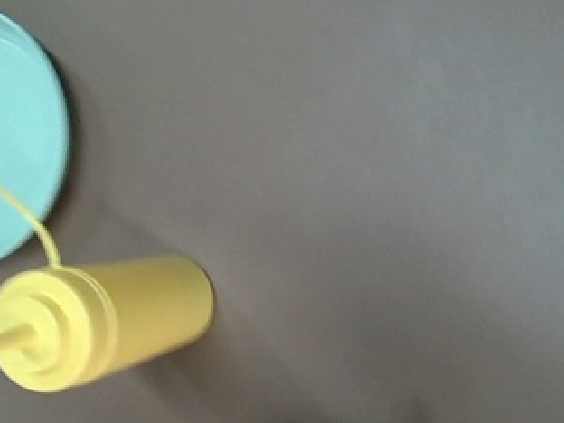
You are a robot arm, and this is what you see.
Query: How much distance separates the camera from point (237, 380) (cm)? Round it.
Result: 48
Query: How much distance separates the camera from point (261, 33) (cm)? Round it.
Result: 49
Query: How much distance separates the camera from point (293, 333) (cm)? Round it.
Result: 47
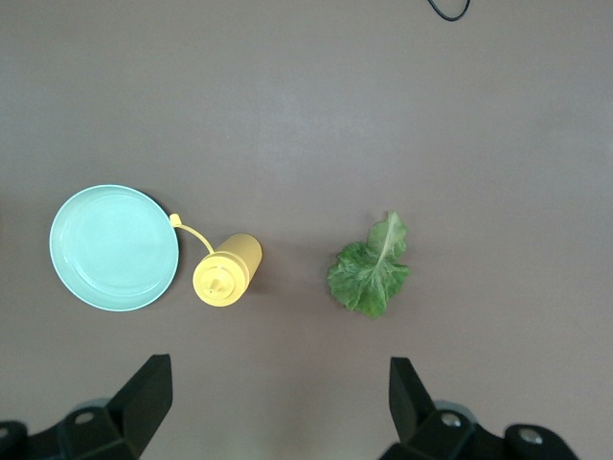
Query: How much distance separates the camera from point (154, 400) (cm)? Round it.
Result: 13
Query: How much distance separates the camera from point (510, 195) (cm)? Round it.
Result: 58
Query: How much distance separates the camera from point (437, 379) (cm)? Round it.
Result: 63
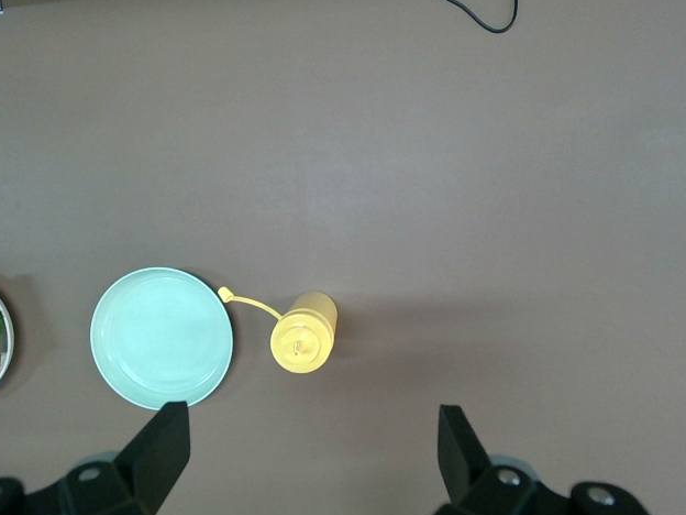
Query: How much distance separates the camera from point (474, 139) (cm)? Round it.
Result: 57
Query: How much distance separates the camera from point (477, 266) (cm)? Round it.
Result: 58
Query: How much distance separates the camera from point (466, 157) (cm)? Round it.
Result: 57
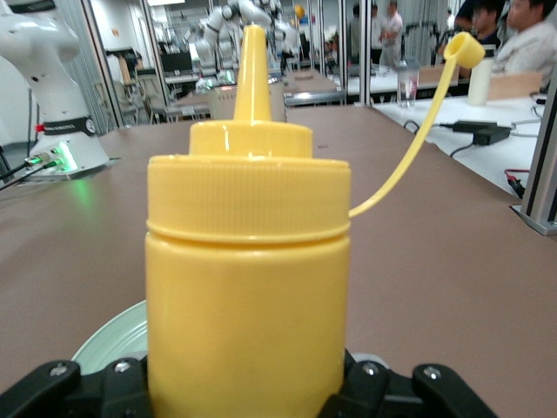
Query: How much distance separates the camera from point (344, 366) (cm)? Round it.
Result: 11
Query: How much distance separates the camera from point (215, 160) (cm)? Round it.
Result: 7
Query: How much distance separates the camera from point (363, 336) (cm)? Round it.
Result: 33
